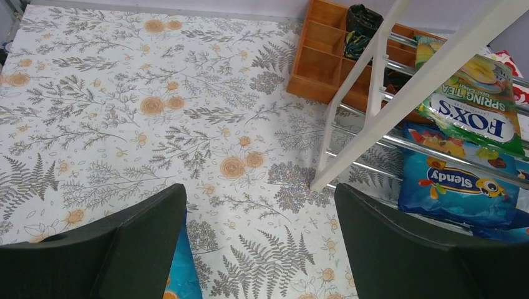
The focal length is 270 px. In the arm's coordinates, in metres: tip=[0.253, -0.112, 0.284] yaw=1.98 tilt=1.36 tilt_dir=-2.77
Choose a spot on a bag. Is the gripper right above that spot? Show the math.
Bag: pixel (446, 192)
Going straight down, the gripper lands at: (229, 251)
Offset right in the picture ≈ 0.332 m
Offset up in the picture ≈ 0.086 m
Picture right, in the arm's axes = (cos(yaw), sin(yaw)) = (cos(1.98), sin(1.98)) = (-0.398, 0.917)
Picture up, in the arm's axes = (-sin(yaw), cos(yaw)) = (-0.917, -0.398)
Move = offset right × picture right + offset up × picture up = 0.332 × (-0.398, 0.917) + 0.086 × (-0.917, -0.398) = (-0.211, 0.270) m
Target = tip + move = (0.253, -0.112) + (-0.211, 0.270) = (0.042, 0.158) m
Length of the move = √((-0.211)² + 0.270²) = 0.343 m
Lined up (within 0.02 m)? 0.343 ≥ 0.02, so no
